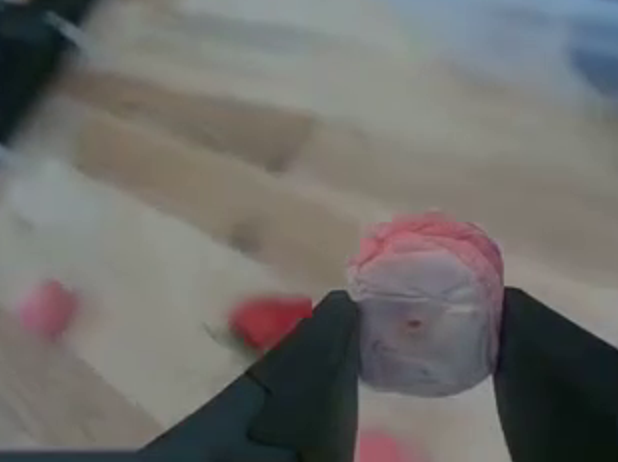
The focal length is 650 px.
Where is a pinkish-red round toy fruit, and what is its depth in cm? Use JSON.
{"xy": [425, 305], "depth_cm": 10.0}
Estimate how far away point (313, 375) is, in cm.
7.3
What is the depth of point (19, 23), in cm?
51.1
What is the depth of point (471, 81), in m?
0.302
